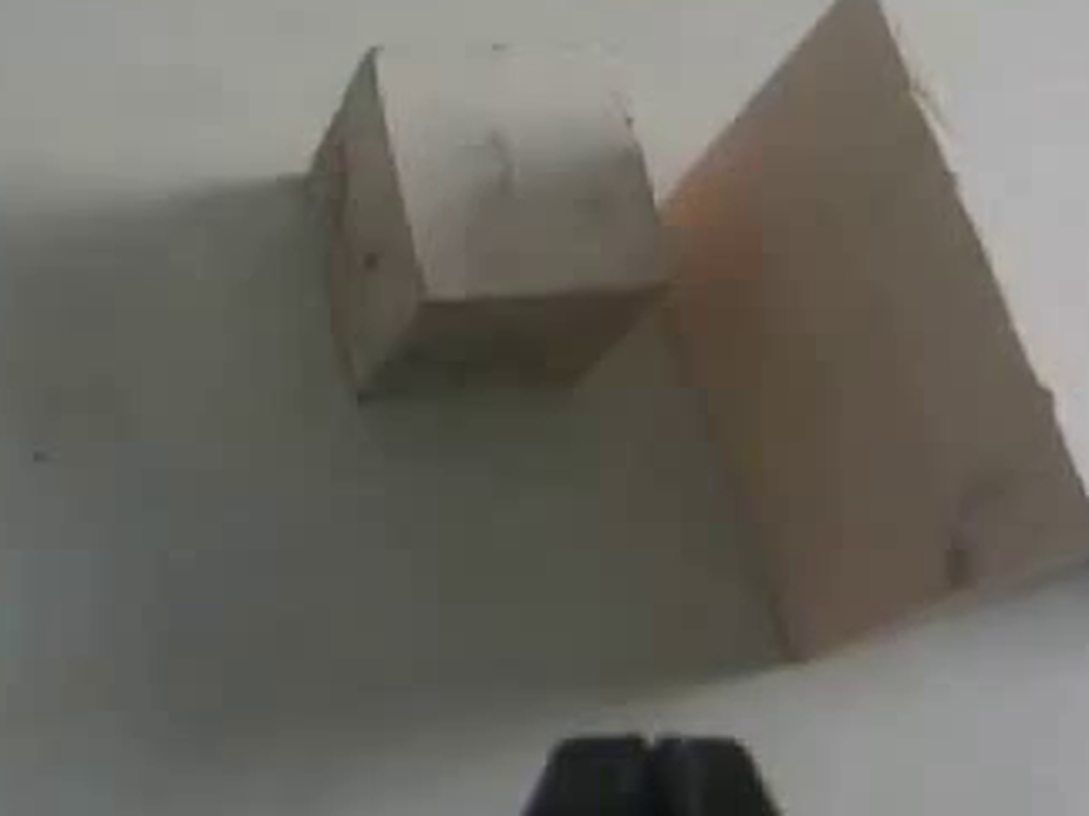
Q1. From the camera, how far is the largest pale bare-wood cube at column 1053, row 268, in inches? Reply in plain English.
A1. The distance between the lens and the largest pale bare-wood cube at column 1053, row 268 is 8.3 in.

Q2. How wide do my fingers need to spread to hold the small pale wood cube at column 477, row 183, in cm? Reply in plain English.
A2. The small pale wood cube at column 477, row 183 is roughly 5.1 cm across.

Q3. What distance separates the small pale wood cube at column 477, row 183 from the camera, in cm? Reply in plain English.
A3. Relative to the camera, the small pale wood cube at column 477, row 183 sits at a depth of 23.0 cm.

